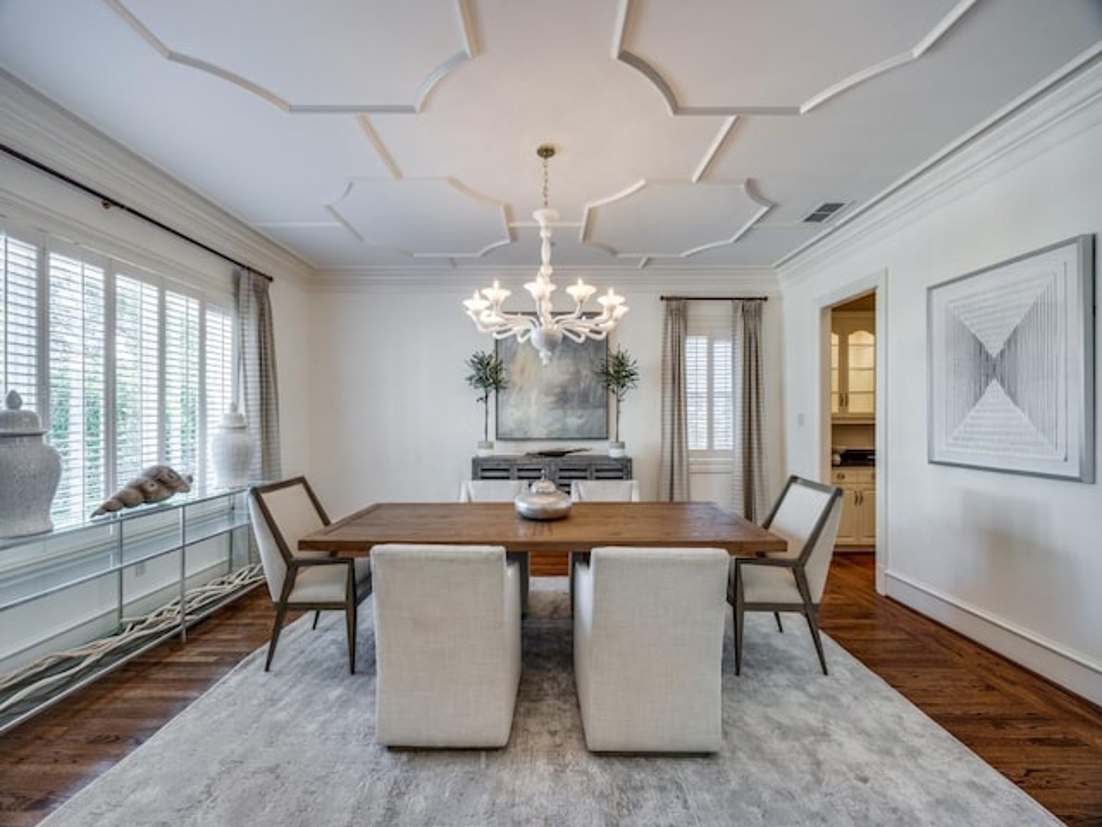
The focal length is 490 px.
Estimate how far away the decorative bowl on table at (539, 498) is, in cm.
256.1
